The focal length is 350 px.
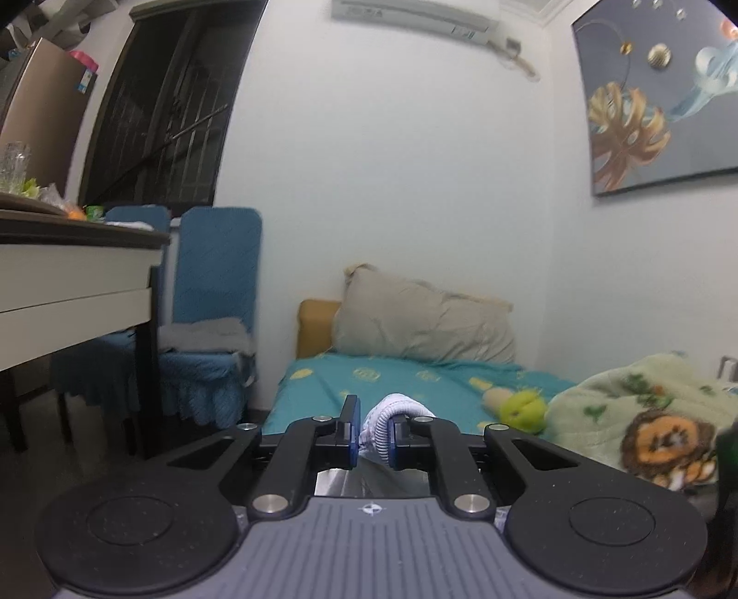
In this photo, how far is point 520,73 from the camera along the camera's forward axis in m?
1.294

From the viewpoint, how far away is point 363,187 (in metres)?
1.319

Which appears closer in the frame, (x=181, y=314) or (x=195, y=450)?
(x=195, y=450)

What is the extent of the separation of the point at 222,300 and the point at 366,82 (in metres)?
1.120

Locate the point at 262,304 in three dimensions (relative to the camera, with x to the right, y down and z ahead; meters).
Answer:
(-0.442, -0.064, 1.345)

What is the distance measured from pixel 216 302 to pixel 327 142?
0.788m

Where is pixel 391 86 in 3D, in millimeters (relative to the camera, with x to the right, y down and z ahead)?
(88, -1031, 1263)

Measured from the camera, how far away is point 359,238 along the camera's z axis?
1.345 metres

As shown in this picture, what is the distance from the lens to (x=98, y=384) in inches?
33.79

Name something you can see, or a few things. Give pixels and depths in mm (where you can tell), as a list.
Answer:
- table (69, 276)
- grey pillow (425, 322): 1195 mm
- green plush toy (521, 409): 721 mm

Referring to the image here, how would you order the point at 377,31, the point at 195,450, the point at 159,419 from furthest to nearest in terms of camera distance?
the point at 377,31 → the point at 159,419 → the point at 195,450

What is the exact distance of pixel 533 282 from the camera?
144.9cm

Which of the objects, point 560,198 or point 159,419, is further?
point 560,198

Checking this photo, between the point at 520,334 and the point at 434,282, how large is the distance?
483mm

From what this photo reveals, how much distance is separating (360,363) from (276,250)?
579mm

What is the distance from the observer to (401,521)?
0.055m

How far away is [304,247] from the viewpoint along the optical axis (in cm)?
132.9

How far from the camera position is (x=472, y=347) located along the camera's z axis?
3.893 ft
